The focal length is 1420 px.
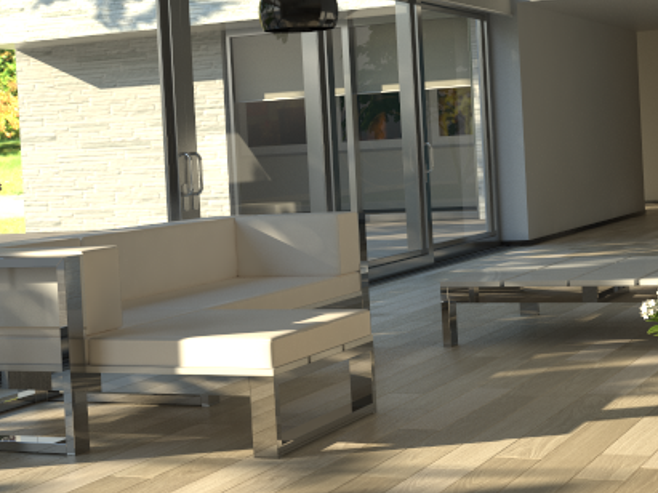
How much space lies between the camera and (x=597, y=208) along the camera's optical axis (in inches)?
593

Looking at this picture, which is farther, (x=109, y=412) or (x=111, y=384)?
(x=109, y=412)

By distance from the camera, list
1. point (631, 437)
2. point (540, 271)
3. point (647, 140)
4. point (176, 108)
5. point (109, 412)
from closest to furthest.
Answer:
point (631, 437) < point (109, 412) < point (540, 271) < point (176, 108) < point (647, 140)

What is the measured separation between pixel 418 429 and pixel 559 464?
0.72 meters

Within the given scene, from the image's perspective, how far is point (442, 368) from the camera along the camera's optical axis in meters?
5.98

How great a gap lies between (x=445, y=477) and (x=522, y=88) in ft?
29.8

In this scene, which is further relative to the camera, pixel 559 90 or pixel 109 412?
pixel 559 90

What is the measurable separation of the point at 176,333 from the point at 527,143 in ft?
28.3

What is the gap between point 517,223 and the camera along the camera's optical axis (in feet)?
42.1

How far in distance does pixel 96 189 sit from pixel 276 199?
189 cm

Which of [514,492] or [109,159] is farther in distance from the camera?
[109,159]

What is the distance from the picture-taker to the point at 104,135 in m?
6.97

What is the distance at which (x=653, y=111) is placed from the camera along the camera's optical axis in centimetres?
1945

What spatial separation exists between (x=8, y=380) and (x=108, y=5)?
276 cm

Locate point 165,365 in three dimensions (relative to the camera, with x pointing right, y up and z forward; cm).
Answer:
(-52, -38, 454)

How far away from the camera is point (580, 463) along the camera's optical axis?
411 centimetres

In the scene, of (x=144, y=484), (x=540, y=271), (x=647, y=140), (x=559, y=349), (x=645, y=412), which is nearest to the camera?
(x=144, y=484)

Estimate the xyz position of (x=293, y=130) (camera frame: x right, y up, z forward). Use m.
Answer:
(-0.22, 0.73, 8.85)

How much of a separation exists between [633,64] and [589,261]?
9991 mm

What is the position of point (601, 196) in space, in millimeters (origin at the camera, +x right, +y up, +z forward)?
(2921, 543, 15196)

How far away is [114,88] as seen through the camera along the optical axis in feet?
23.1

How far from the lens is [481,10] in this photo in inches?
470

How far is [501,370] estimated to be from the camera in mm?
5857
